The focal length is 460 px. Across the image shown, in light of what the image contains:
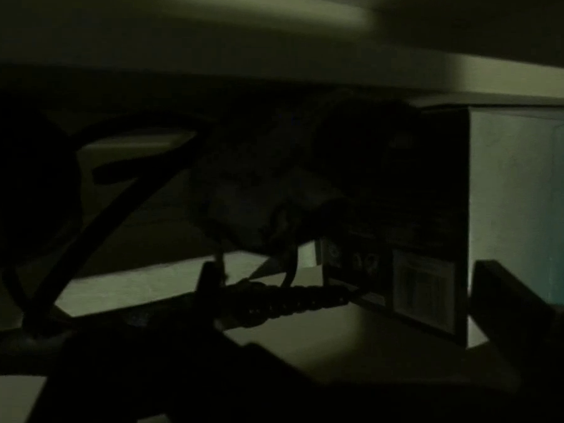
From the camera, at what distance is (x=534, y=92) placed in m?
0.20

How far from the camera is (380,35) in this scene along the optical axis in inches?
27.20

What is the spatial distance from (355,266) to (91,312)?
0.486ft

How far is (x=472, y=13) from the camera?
2.332ft

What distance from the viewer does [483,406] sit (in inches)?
3.50

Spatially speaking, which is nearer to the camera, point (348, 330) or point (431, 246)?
point (431, 246)

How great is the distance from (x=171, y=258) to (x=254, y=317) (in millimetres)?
59

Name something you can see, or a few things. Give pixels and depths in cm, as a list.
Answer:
- dark-faced box [511,200]: 21.3 cm
- pale board [535,79]: 19.4 cm

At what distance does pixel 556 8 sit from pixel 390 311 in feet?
2.05

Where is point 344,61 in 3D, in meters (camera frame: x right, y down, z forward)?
(0.018, -0.043, 0.132)

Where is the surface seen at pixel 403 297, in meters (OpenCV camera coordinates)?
(0.064, 0.045, 0.243)

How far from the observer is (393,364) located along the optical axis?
2.700 ft

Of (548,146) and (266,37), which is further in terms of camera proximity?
(548,146)

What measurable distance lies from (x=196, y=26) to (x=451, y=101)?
12.9 cm

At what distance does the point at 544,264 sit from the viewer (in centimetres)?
23.1

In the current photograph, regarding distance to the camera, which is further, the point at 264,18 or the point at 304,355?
the point at 304,355

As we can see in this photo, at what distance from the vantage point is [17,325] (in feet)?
0.66

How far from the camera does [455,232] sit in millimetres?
209
